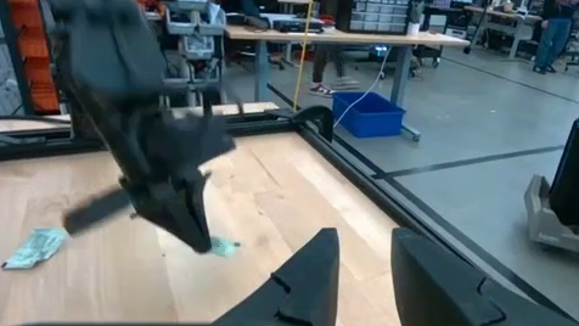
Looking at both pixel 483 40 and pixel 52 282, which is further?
pixel 483 40

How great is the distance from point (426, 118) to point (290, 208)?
3.212m

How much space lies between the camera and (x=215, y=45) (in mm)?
2238

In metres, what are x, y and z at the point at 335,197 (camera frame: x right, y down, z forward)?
(0.069, 0.052, 0.583)

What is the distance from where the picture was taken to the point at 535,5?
491.4cm

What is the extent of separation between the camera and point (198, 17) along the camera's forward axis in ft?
6.921

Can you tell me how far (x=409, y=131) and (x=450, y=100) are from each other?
4.469ft

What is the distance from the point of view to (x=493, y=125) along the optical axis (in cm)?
342.5

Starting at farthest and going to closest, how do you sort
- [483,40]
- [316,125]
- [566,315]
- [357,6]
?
[483,40] → [357,6] → [566,315] → [316,125]

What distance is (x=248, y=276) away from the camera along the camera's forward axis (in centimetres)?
42.9

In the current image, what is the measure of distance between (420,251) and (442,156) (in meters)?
2.897

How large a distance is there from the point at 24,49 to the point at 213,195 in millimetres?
2253

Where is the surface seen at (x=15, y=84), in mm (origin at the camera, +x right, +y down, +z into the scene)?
(-1533, -438, 2348)

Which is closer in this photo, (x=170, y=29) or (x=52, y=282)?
(x=52, y=282)

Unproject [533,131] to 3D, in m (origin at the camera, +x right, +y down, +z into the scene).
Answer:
(2.179, -0.279, 3.328)

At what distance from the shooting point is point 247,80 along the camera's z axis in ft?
11.686

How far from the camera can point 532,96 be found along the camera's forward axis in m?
4.340

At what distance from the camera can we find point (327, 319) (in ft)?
0.244

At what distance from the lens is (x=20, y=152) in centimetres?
63.0

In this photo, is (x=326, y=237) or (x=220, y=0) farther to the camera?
(x=220, y=0)

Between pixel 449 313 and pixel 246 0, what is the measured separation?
2505 millimetres

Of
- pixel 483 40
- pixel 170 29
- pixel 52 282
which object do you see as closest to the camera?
pixel 52 282

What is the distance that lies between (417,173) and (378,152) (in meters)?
0.334
